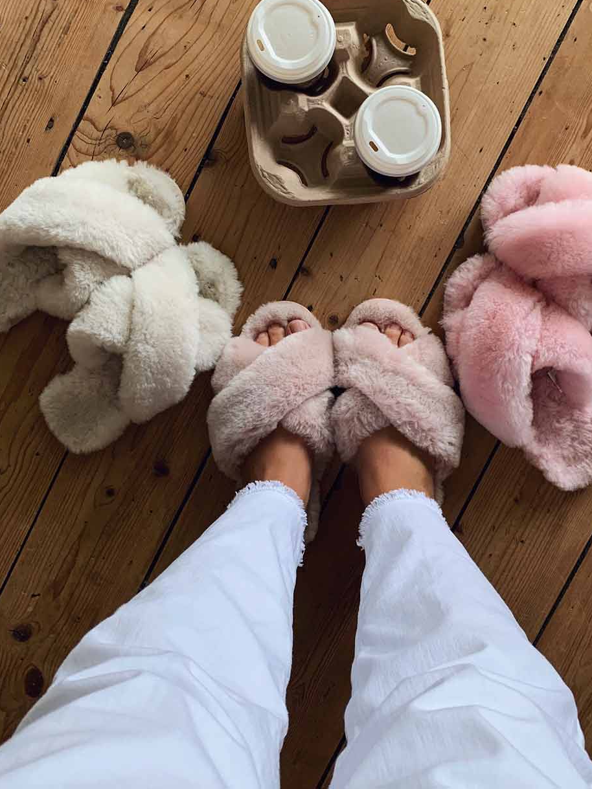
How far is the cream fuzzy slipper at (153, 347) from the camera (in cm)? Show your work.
Opposite edges: (39, 409), (241, 287)
Real size parallel to the image plane ≈ 26.2 cm
Size in pixels = sqrt((241 - 39)^2 + (409 - 287)^2) = 236 px
Focal length ≈ 640 px
Distance = focal length * real size / size in pixels = 640 * 26.2 / 236 = 71.1 cm
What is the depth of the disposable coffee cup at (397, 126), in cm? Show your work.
Opposite edges: (397, 84), (397, 179)
Real size parallel to the image plane ≈ 9.6 cm
Size in pixels = 179 - 84 = 95 px
Distance = focal length * real size / size in pixels = 640 * 9.6 / 95 = 64.7 cm
